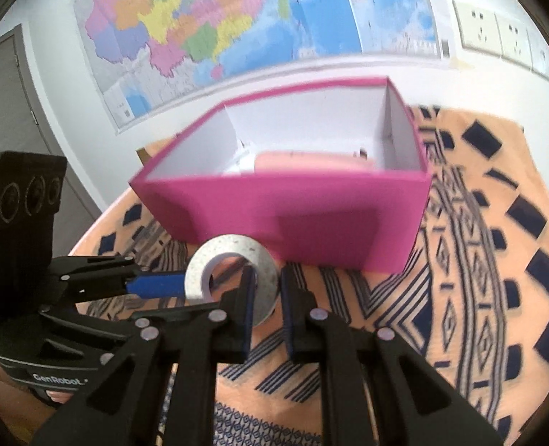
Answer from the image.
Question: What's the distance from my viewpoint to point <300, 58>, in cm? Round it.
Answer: It's roughly 29 centimetres from the lens.

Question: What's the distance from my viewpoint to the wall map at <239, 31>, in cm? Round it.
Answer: It's roughly 28 centimetres from the lens.

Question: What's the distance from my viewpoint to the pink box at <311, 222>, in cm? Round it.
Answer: It's roughly 16 centimetres from the lens.

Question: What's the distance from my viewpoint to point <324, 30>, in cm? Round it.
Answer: It's roughly 24 centimetres from the lens.

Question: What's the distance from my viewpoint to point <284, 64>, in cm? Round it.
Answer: It's roughly 31 centimetres from the lens.

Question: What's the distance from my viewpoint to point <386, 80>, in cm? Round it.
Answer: It's roughly 23 centimetres from the lens.

